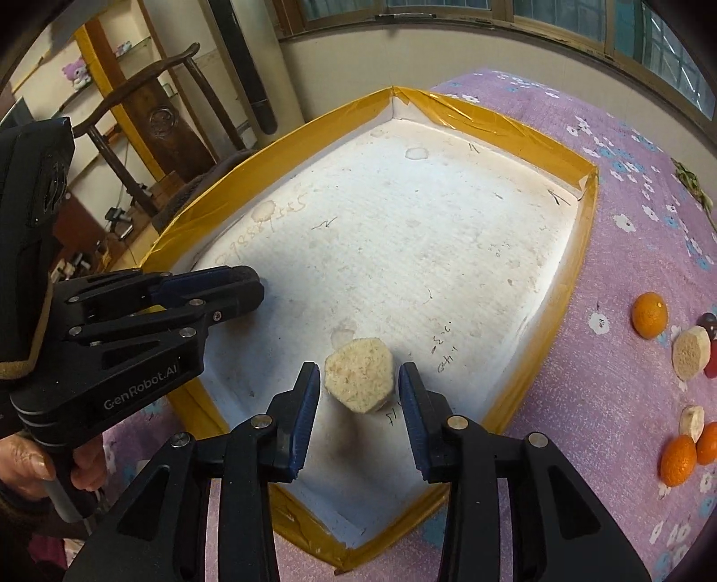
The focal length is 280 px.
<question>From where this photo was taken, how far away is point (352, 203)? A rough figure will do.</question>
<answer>8 in</answer>
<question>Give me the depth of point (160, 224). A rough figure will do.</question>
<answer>22 in</answer>
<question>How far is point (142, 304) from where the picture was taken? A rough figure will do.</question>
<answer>5 in</answer>
